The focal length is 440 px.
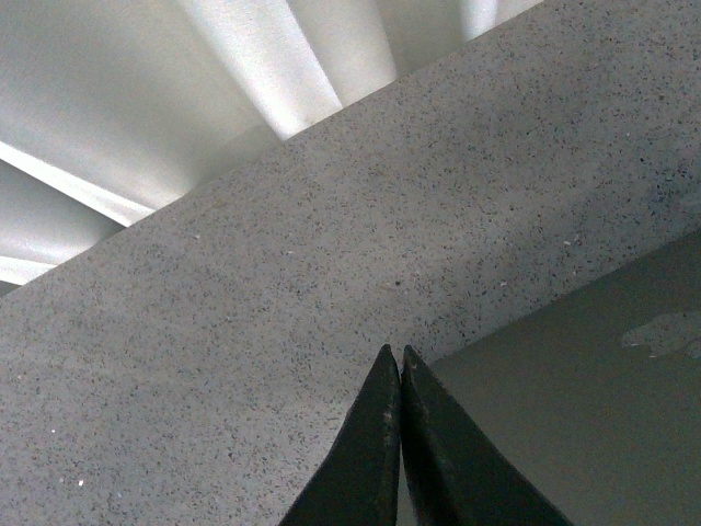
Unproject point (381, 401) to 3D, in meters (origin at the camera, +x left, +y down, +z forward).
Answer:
(-0.006, 0.023, 0.078)

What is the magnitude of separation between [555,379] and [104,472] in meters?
0.32

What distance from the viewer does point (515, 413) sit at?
24.7cm

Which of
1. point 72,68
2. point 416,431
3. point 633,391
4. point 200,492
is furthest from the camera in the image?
point 200,492

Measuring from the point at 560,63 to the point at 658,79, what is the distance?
0.210ft

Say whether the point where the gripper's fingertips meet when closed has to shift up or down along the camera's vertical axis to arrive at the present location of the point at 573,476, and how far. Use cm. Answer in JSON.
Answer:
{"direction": "down", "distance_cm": 8.7}

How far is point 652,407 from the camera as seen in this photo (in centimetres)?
22.8

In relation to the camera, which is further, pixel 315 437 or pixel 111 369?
pixel 111 369

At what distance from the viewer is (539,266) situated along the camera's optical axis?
0.28 metres

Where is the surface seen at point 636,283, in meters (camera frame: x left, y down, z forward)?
(-0.165, 0.007, 0.249)

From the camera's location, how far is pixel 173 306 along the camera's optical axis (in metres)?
0.35

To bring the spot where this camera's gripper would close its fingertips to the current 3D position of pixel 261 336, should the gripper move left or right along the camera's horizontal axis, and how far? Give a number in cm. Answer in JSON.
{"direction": "left", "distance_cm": 7.3}

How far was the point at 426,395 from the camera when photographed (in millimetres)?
80

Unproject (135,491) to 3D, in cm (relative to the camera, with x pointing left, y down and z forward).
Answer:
(15.2, 15.6, 30.7)

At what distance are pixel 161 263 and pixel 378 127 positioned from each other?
0.21 metres

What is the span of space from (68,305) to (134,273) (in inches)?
2.75

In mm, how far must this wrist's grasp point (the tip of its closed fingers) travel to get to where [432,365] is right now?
177

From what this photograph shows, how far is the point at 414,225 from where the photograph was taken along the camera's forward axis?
0.31m

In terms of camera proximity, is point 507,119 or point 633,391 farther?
point 507,119

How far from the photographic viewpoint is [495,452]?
0.07m

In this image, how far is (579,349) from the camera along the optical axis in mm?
248

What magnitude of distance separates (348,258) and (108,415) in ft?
0.72

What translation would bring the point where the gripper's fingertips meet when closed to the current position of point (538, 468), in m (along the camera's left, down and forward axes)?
(-0.093, 0.086, 0.133)

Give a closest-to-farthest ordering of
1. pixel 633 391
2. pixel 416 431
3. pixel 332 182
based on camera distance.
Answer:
pixel 416 431 < pixel 633 391 < pixel 332 182

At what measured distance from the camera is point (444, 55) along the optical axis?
363mm

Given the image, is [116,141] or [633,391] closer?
[633,391]

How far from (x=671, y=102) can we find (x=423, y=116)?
0.16m
